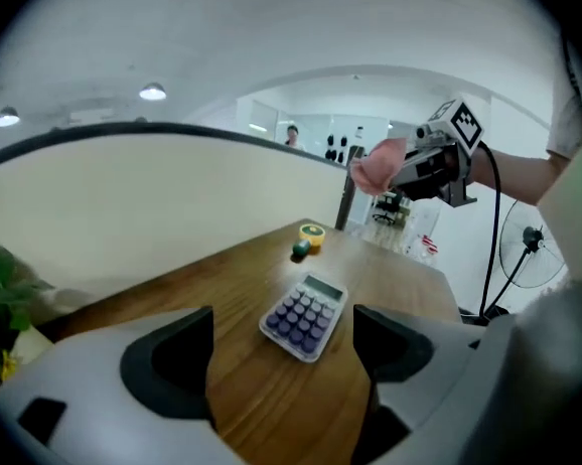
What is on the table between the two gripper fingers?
It is a light-coloured calculator with dark purplish keys.
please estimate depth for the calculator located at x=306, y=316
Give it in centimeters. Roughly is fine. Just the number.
21
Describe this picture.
A wide-angle view from a gripper shows a calculator, a small dark green object and a round yellow item on a wooden table, with another gripper holding something pink at the right and a bright white room behind.
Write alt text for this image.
A gripper's view of a wooden tabletop with a few small items, as a second gripper holds up something pink.
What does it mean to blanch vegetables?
Boil briefly, then cool in ice water.
